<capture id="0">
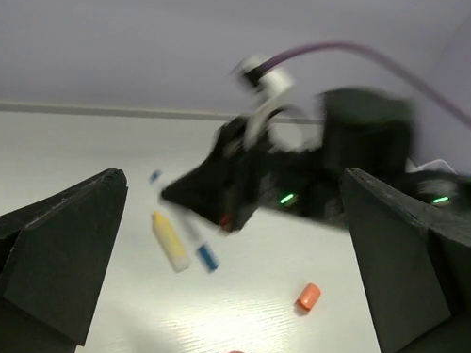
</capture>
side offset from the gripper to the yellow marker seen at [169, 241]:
4.2 inches left
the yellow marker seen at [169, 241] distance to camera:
21.0 inches
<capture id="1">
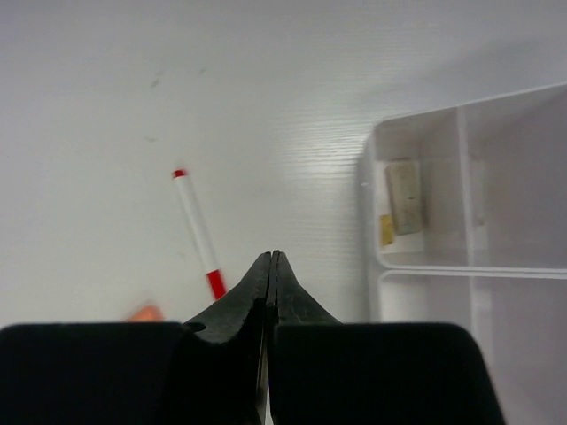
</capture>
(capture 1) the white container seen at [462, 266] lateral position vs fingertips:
4.2 inches right
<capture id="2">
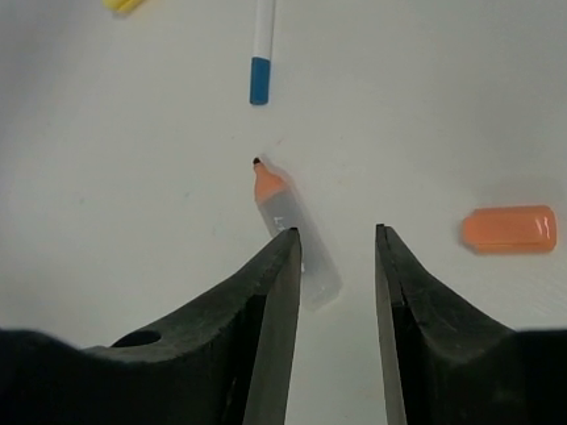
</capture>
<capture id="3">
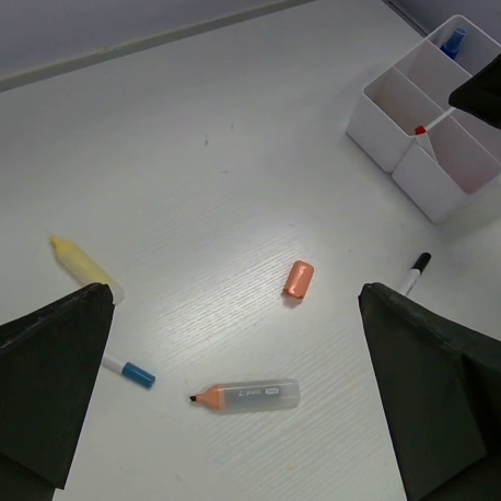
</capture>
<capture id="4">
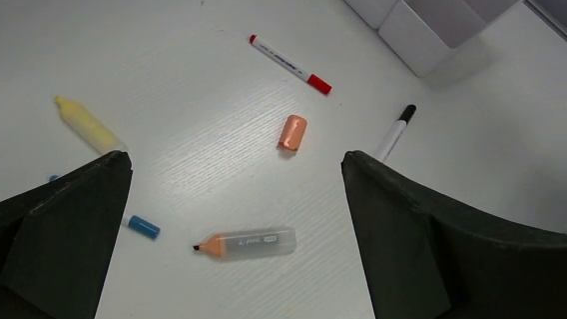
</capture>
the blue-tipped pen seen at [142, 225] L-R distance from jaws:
3.9 inches left
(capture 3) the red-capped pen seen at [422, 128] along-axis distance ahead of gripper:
13.1 inches
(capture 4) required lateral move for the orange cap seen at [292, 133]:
right
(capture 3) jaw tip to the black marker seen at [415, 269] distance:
15.6 inches
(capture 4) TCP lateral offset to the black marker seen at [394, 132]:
7.1 inches right
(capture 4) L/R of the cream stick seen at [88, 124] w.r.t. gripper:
left
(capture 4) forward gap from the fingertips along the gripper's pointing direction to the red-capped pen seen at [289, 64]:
11.1 inches
